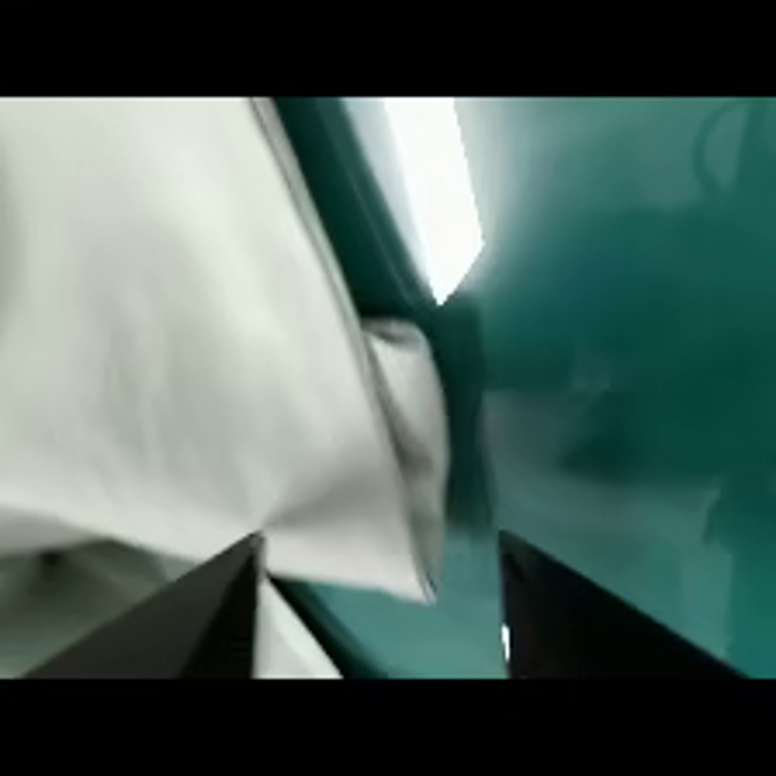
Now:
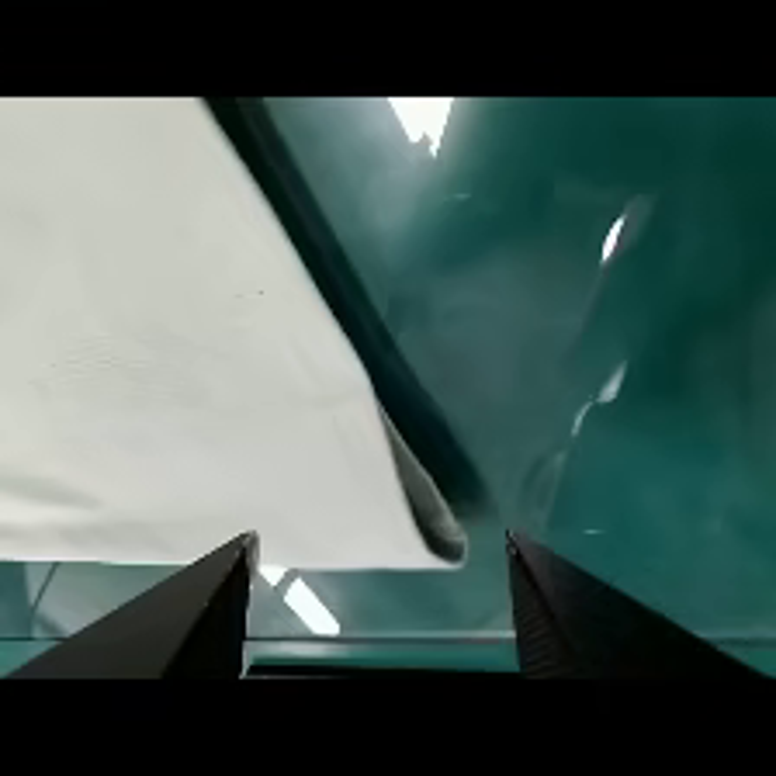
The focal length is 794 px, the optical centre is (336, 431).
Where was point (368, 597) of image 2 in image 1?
out of view
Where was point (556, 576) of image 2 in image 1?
on the gripper
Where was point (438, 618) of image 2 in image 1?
out of view
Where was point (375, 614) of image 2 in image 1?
out of view
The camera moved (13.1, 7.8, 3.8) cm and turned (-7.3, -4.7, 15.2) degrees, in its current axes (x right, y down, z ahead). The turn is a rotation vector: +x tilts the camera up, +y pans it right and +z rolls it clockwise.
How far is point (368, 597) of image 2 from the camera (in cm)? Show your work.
Same point in image 1: out of view, so can't triangulate
Estimated depth ≈ 30.8 cm
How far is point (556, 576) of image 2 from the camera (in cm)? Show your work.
Same point in image 1: it moves with the camera, so can't triangulate
Estimated depth ≈ 14.2 cm
